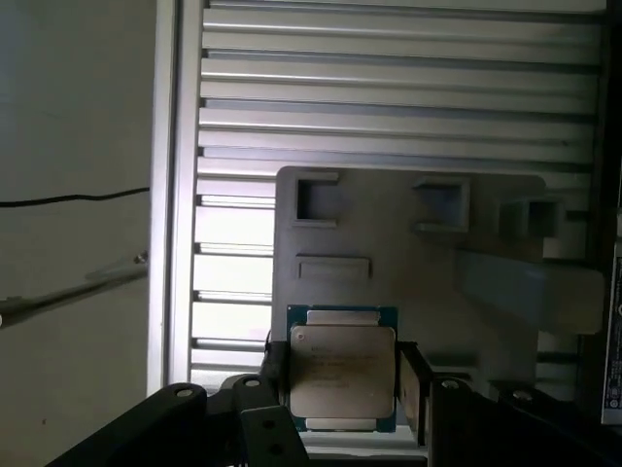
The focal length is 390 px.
(1) Tell me the distance from the viewpoint to the spot at (77, 408). Report lengths in cm. Number only.
Solution: 118.0
(2) Work out whether the spot at (550, 101) or the spot at (120, 260) is the more distant one.
Solution: spot at (120, 260)
(3) What's the distance from my viewpoint to the spot at (133, 328), in cm? Number only.
Solution: 116.4
(4) 50 centimetres: is the spot at (520, 126) farther than that from the camera?
Solution: No
(5) Is the spot at (222, 365) less than 15 centimetres from the camera?
Solution: No
(6) Compute the depth of the spot at (371, 191) in camera coordinates. Report lengths in cm. Number only.
Solution: 30.7
